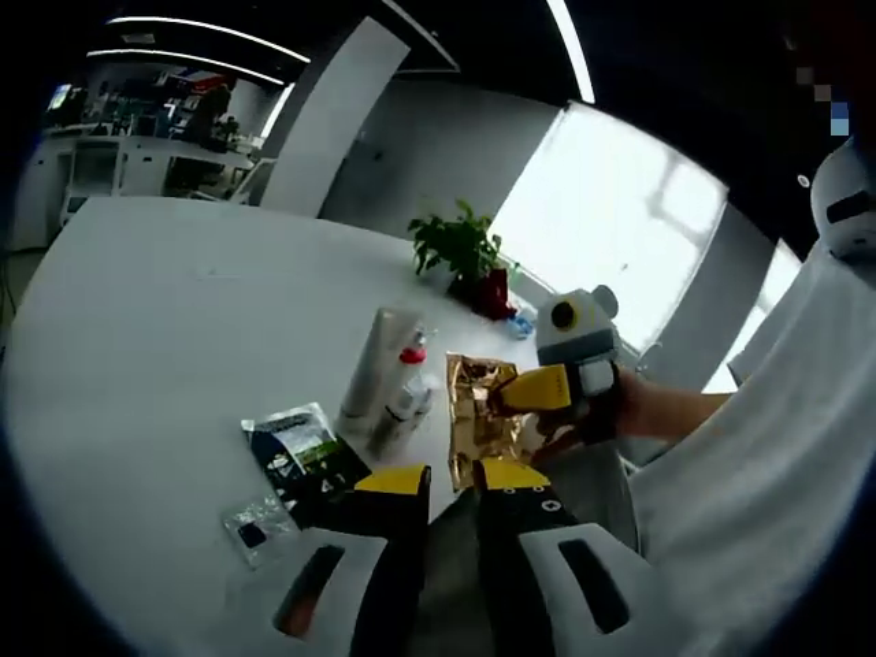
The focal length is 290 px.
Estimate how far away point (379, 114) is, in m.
2.967
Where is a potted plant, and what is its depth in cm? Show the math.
Position in the image: (457, 245)
Opposite edges: (416, 271), (497, 256)
Span in pixels = √((497 - 416)² + (271 - 256)²) = 82 px
True span ≈ 32.0 cm
Depth = focal length · true span / span in pixels = 290 · 32.0 / 82 = 113.2 cm
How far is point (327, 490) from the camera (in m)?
0.261
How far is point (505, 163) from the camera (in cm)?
237.6
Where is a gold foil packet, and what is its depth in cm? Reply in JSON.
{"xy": [482, 434], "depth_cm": 14.3}
